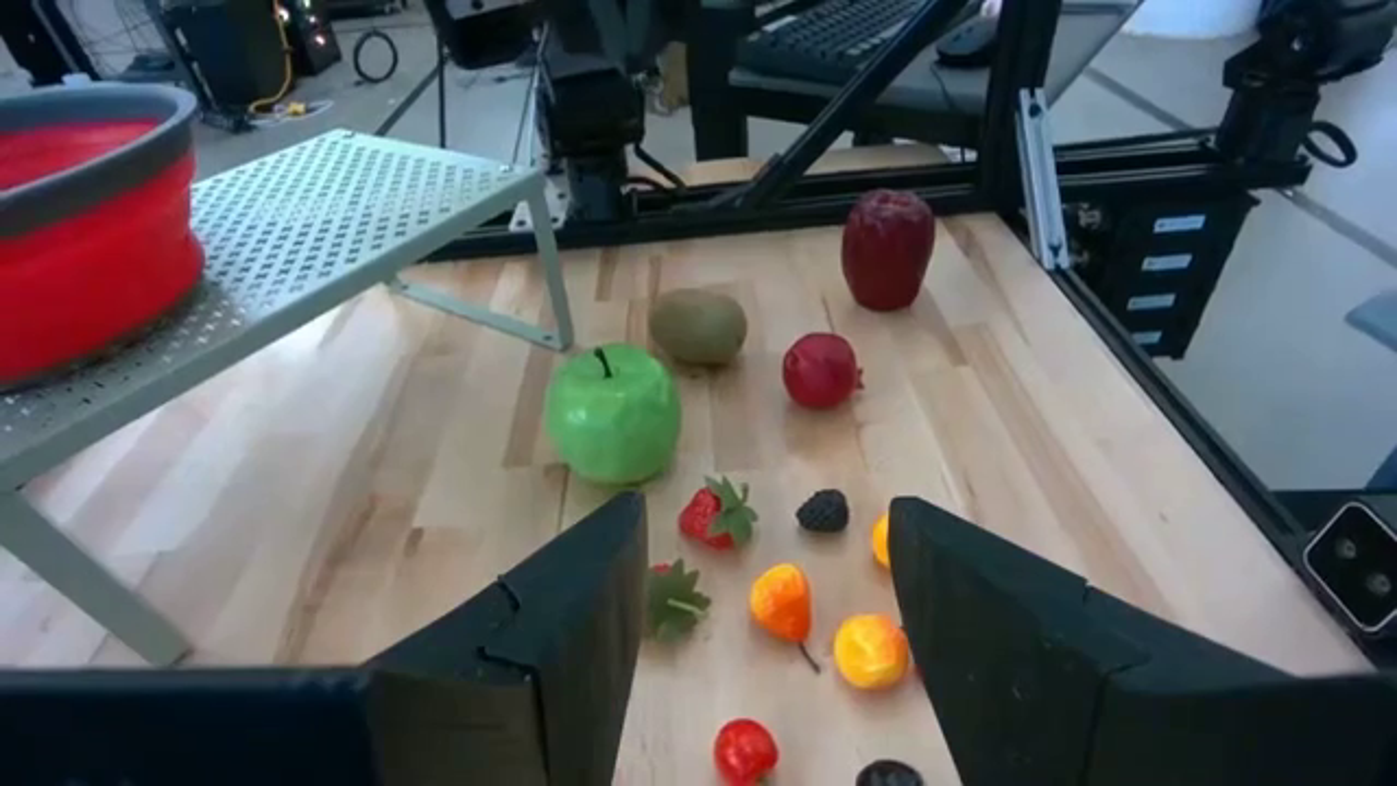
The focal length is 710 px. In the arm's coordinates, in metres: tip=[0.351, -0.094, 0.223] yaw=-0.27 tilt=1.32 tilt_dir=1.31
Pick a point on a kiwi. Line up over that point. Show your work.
Kiwi: at (699, 326)
Spot straight below the gripper: below the image
Gap right in the image ≈ -0.021 m
Gap up in the image ≈ 0.338 m
Image right, in the arm's axes = (cos(yaw), sin(yaw)) = (cos(-0.27), sin(-0.27)) = (0.964, -0.267)
Image up, in the arm's axes = (-sin(yaw), cos(yaw)) = (0.267, 0.964)
Move = gap right · image right + gap up · image up = -0.021 · (0.964, -0.267) + 0.338 · (0.267, 0.964) = (0.070, 0.331) m
New position = tip + move = (0.351, -0.094) + (0.070, 0.331) = (0.421, 0.237) m
Length of the move = √(0.070² + 0.331²) = 0.338 m
Lined up to begin with (within 0.02 m)? 0.338 ≥ 0.02, so no
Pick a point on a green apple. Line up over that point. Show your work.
Green apple: at (614, 411)
Spot straight below the gripper: below the image
Gap right in the image ≈ -0.064 m
Gap up in the image ≈ 0.227 m
Image right, in the arm's axes = (cos(yaw), sin(yaw)) = (cos(-0.27), sin(-0.27)) = (0.964, -0.267)
Image up, in the arm's axes = (-sin(yaw), cos(yaw)) = (0.267, 0.964)
Move = gap right · image right + gap up · image up = -0.064 · (0.964, -0.267) + 0.227 · (0.267, 0.964) = (-0.001, 0.236) m
New position = tip + move = (0.351, -0.094) + (-0.001, 0.236) = (0.350, 0.142) m
Length of the move = √((-0.001)² + 0.236²) = 0.236 m
Lined up to begin with (within 0.02 m)? 0.236 ≥ 0.02, so no
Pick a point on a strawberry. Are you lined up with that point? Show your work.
Strawberry: at (714, 518)
Spot straight below the gripper: below the image
Gap right in the image ≈ -0.012 m
Gap up in the image ≈ 0.186 m
Image right, in the arm's axes = (cos(yaw), sin(yaw)) = (cos(-0.27), sin(-0.27)) = (0.964, -0.267)
Image up, in the arm's axes = (-sin(yaw), cos(yaw)) = (0.267, 0.964)
Move = gap right · image right + gap up · image up = -0.012 · (0.964, -0.267) + 0.186 · (0.267, 0.964) = (0.038, 0.183) m
New position = tip + move = (0.351, -0.094) + (0.038, 0.183) = (0.389, 0.089) m
Length of the move = √(0.038² + 0.183²) = 0.187 m
Lined up (within 0.02 m)? 0.187 ≥ 0.02, so no
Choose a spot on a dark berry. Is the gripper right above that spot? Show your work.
Dark berry: at (824, 514)
Spot straight below the gripper: below the image
Gap right in the image ≈ 0.044 m
Gap up in the image ≈ 0.190 m
Image right, in the arm's axes = (cos(yaw), sin(yaw)) = (cos(-0.27), sin(-0.27)) = (0.964, -0.267)
Image up, in the arm's axes = (-sin(yaw), cos(yaw)) = (0.267, 0.964)
Move = gap right · image right + gap up · image up = 0.044 · (0.964, -0.267) + 0.190 · (0.267, 0.964) = (0.093, 0.171) m
New position = tip + move = (0.351, -0.094) + (0.093, 0.171) = (0.444, 0.077) m
Length of the move = √(0.093² + 0.171²) = 0.195 m
Lined up (within 0.02 m)? 0.195 ≥ 0.02, so no
